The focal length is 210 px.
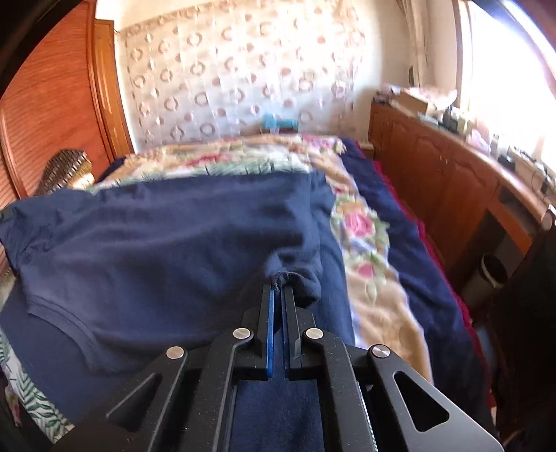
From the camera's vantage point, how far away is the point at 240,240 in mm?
185

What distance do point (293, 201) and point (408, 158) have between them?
1.475 m

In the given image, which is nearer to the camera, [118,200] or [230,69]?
[118,200]

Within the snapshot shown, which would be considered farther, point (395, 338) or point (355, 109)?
point (355, 109)

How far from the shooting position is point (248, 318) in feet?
0.303

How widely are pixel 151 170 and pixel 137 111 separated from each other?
1.314m

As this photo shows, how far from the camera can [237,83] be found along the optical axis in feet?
5.013

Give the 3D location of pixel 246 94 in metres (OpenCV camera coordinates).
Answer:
(-0.273, -1.287, 1.603)

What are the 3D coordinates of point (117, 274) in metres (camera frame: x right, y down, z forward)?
(-0.158, 0.037, 0.168)

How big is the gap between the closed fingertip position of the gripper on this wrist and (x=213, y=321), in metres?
0.057

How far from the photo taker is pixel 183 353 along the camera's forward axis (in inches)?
2.62

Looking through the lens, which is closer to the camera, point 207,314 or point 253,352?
point 253,352

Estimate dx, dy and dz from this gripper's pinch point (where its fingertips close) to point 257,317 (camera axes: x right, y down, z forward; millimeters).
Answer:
(-10, 0, -36)

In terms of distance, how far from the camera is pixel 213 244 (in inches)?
7.22

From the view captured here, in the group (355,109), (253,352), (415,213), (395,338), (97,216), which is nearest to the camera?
(253,352)

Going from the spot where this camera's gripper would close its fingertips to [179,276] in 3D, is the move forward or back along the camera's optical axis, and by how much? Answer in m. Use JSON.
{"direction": "forward", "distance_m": 0.037}

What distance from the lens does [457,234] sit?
83.9 centimetres

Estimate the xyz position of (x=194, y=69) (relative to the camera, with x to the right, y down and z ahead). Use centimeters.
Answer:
(-74.4, -151.2, 137.4)

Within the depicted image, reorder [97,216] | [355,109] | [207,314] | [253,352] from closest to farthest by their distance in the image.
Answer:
[253,352] → [207,314] → [97,216] → [355,109]

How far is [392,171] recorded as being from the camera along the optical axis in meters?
1.505

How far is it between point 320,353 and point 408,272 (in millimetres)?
518

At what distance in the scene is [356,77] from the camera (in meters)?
1.441

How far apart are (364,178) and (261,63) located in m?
1.461

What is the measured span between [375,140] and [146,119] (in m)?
2.278

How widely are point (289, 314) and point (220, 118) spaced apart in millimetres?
2084

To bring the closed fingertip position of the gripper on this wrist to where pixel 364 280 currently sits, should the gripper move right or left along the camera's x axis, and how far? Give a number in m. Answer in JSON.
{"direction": "right", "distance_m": 0.209}

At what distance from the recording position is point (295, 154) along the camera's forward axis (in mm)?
1048
